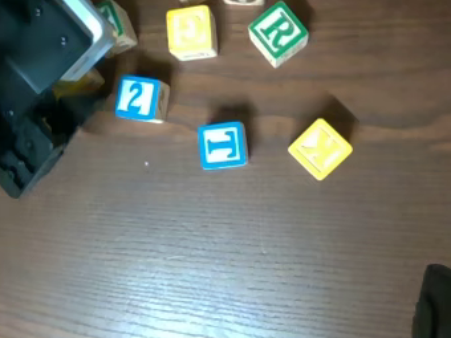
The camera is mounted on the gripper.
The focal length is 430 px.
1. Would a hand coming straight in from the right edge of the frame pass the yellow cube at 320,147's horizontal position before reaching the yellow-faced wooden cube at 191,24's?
yes
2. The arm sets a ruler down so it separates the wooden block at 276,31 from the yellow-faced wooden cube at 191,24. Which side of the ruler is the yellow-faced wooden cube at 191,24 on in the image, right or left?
left
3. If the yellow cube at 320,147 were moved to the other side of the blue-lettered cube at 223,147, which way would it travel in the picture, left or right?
left
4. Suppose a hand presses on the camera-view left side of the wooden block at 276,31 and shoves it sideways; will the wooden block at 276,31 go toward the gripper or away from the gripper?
away from the gripper
